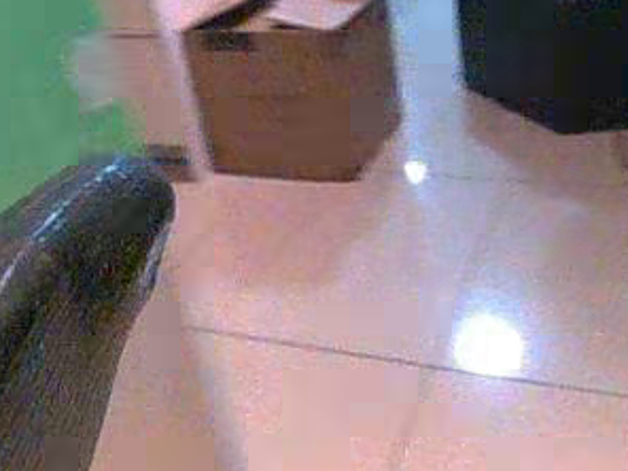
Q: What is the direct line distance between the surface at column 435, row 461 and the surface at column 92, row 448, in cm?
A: ~100 cm
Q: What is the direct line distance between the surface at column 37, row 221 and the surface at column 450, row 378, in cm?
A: ~111 cm
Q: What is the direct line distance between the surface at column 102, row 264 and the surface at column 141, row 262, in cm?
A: ~1 cm
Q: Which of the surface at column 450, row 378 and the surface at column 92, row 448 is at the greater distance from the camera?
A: the surface at column 450, row 378
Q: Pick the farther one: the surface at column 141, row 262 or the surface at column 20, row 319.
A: the surface at column 141, row 262
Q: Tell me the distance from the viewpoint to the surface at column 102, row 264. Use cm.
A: ~9 cm
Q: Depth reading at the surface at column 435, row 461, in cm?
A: ~105 cm
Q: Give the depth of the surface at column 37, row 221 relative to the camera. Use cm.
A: ~8 cm
